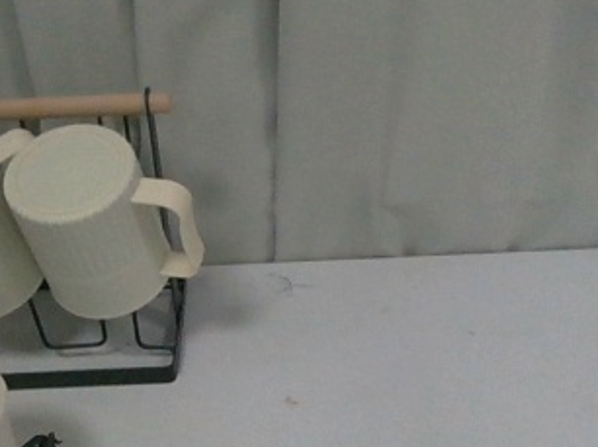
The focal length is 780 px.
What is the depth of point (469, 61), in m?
0.537
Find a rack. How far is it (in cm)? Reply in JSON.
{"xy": [75, 354], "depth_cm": 53.5}
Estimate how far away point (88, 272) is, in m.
0.447
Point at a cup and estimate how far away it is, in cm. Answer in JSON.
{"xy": [79, 196], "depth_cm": 41.9}
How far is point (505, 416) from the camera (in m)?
0.479
